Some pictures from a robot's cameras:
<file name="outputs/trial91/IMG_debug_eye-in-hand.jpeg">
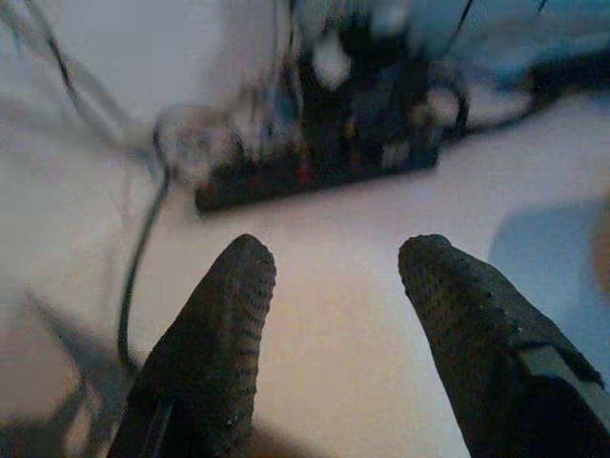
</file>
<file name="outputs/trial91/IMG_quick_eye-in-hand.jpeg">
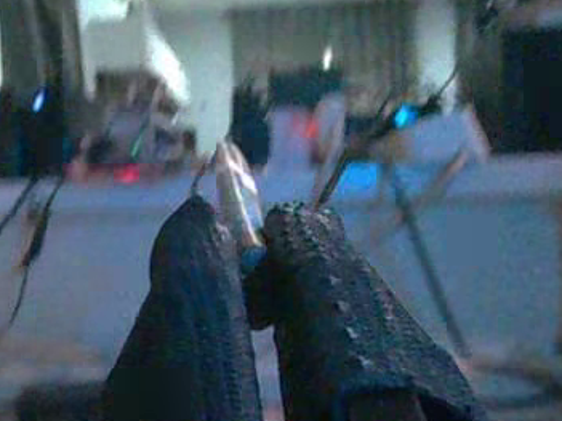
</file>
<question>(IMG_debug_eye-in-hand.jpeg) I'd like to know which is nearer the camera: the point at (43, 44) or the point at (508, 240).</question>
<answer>point at (508, 240)</answer>
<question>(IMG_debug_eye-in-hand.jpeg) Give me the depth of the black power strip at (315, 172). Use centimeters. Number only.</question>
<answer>39</answer>
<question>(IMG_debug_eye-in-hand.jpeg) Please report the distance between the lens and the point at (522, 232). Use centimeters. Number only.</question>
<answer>26</answer>
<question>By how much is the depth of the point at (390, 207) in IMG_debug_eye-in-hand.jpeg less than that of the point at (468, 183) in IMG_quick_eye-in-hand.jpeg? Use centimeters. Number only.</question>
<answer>30</answer>
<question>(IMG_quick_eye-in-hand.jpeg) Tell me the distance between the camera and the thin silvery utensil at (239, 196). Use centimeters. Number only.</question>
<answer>12</answer>
